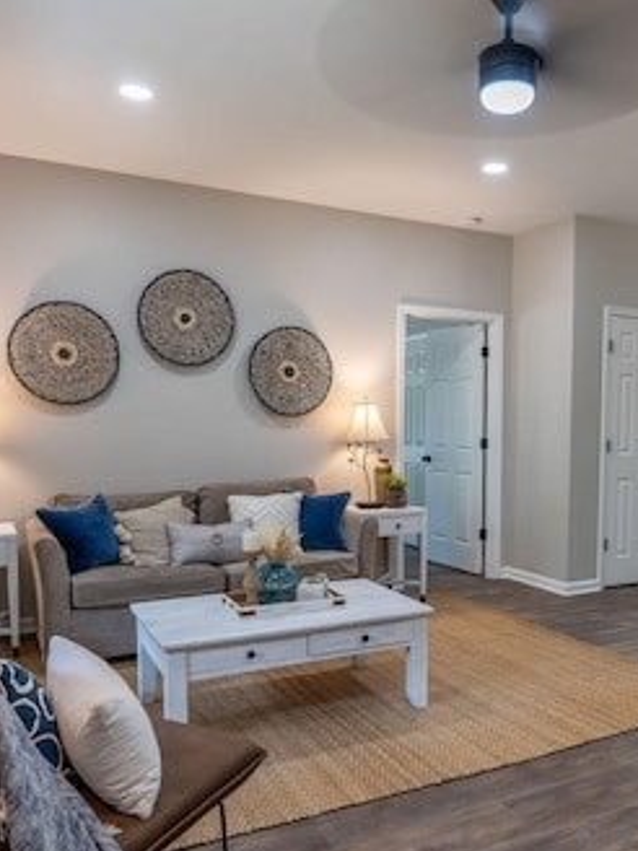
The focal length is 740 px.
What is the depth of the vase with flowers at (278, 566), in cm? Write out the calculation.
Opposite edges: (277, 530), (276, 603)
Actual size ≈ 30.8 cm
Size in pixels = √((277 − 276)² + (603 − 530)²) = 73 px
Depth = focal length × actual size / size in pixels = 740 × 30.8 / 73 = 312.2 cm
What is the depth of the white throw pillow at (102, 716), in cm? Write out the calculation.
Opposite edges: (80, 644), (132, 817)
Actual size ≈ 39.7 cm
Size in pixels = √((132 − 80)² + (817 − 644)²) = 181 px
Depth = focal length × actual size / size in pixels = 740 × 39.7 / 181 = 162.3 cm
